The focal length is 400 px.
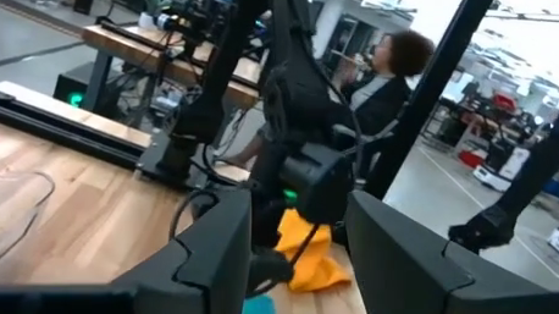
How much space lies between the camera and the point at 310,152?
17.26 inches

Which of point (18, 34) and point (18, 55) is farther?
point (18, 34)

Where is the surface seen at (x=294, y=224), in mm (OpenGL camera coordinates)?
(24, -108, -644)

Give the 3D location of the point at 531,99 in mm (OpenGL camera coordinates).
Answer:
(3066, 701, -4829)

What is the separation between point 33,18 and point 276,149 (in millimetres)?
5291

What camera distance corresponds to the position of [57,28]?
4.538 m

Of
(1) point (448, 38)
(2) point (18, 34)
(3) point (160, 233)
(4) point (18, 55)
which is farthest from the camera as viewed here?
(2) point (18, 34)

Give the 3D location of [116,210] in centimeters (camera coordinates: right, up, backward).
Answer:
(-24.5, -8.0, -58.9)

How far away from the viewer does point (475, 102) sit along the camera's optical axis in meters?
5.118

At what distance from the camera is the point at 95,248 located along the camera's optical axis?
501mm

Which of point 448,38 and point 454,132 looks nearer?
point 448,38

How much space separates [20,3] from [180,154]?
5303 mm

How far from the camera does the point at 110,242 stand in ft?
1.713

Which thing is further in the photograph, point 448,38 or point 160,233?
point 448,38

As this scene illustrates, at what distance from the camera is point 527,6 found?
14.461ft

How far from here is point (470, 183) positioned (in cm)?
518.0

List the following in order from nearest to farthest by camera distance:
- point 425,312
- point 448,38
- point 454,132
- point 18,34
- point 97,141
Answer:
point 425,312
point 448,38
point 97,141
point 18,34
point 454,132

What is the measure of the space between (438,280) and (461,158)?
19.056ft

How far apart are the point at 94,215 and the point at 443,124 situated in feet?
17.691

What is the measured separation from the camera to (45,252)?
46.0 centimetres

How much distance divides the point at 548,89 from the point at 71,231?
18.068ft

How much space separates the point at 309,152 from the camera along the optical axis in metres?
0.439

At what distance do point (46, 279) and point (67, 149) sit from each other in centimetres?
31.4
